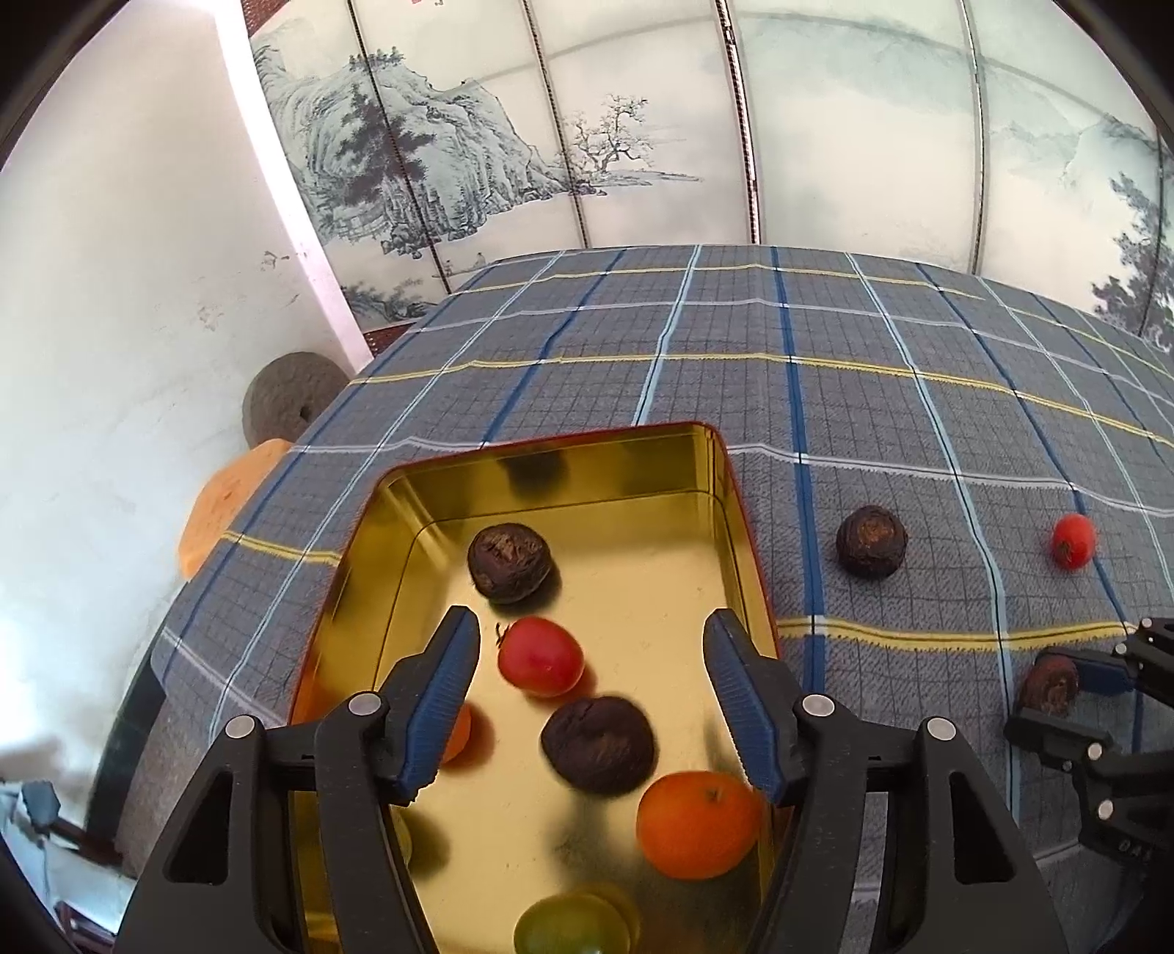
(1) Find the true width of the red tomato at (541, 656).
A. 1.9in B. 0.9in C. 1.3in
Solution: C
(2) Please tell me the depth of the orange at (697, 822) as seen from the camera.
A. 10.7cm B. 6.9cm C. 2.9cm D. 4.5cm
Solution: A
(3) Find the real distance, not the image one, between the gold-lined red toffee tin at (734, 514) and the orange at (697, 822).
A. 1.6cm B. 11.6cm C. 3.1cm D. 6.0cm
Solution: B
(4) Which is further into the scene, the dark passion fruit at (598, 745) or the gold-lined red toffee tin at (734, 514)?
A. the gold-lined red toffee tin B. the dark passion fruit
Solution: A
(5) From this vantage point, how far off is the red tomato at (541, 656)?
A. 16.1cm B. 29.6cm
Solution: A
